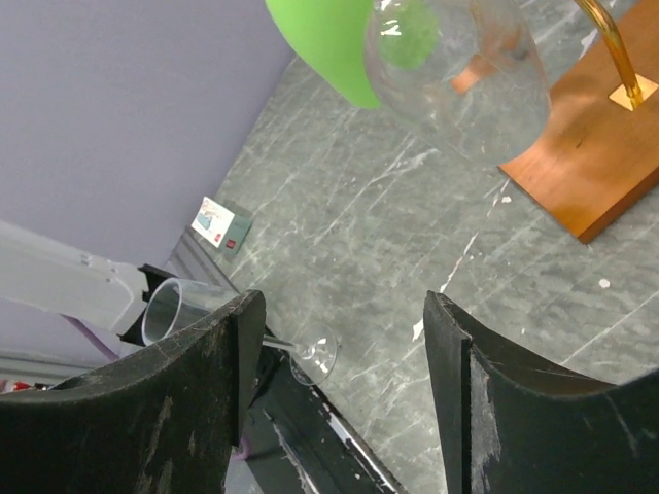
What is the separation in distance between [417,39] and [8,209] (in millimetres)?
689

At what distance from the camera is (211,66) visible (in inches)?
28.56

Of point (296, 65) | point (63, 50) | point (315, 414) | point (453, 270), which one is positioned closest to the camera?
point (453, 270)

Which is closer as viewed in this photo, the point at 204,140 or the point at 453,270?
the point at 453,270

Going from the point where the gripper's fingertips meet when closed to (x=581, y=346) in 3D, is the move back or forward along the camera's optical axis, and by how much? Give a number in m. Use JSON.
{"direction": "forward", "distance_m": 0.155}

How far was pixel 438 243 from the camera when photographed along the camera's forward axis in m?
0.422

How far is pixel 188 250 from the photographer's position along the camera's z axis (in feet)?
2.552

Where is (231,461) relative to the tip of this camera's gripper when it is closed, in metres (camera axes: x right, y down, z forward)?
(-0.029, 0.035, -0.036)

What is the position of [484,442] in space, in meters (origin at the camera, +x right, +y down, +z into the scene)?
(0.027, 0.034, 0.075)

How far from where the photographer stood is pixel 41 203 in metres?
0.677

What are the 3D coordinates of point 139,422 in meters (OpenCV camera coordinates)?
(-0.028, 0.026, 0.068)

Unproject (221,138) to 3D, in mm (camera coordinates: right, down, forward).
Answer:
(-183, -186, 779)

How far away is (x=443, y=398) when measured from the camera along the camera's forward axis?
111 millimetres

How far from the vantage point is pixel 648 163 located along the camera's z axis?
29.4 centimetres

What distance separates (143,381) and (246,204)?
64.2cm

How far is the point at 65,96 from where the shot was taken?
2.107 ft

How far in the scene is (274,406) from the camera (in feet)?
1.643

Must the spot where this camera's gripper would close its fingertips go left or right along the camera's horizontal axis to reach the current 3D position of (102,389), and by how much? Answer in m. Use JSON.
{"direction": "left", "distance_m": 0.039}

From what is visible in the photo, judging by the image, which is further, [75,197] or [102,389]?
[75,197]

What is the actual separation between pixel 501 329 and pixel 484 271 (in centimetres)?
5.4

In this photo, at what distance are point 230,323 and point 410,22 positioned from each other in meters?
0.133

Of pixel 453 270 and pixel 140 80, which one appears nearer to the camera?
pixel 453 270

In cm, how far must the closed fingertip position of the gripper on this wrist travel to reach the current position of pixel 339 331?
33.3

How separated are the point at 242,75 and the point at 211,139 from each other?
11.8 cm

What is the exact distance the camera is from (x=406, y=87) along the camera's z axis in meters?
0.189

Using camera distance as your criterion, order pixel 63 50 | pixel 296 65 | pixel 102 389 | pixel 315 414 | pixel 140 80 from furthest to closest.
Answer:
1. pixel 296 65
2. pixel 140 80
3. pixel 63 50
4. pixel 315 414
5. pixel 102 389

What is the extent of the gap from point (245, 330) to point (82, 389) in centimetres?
5.8
